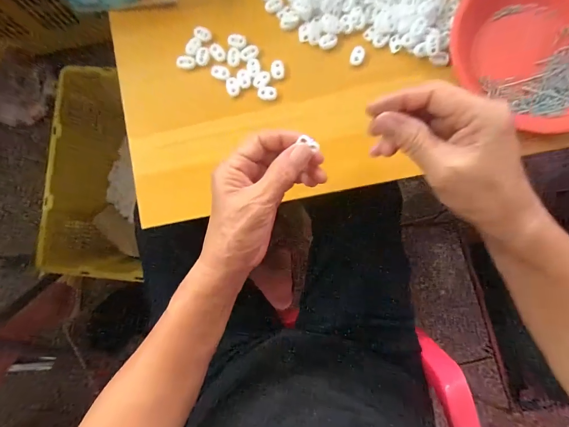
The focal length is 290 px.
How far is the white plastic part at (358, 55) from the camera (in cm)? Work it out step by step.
Endpoints: (357, 45), (357, 66)
Physical size: about 2.4 cm
Size in the image = 66 - 45 = 21 px
Depth = focal length * physical size / size in the image = 290 * 2.4 / 21 = 33.1 cm
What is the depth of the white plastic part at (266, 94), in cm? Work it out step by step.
Endpoints: (257, 93), (277, 93)
Physical size: about 2.5 cm
Size in the image = 277 - 257 = 20 px
Depth = focal length * physical size / size in the image = 290 * 2.5 / 20 = 36.2 cm
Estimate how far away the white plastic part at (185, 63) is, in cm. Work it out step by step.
Endpoints: (175, 62), (196, 62)
Physical size: about 2.4 cm
Size in the image = 196 - 175 = 21 px
Depth = focal length * physical size / size in the image = 290 * 2.4 / 21 = 33.1 cm
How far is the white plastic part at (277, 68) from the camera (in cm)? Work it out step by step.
Endpoints: (277, 59), (277, 80)
Physical size: about 2.4 cm
Size in the image = 80 - 59 = 21 px
Depth = focal length * physical size / size in the image = 290 * 2.4 / 21 = 33.1 cm
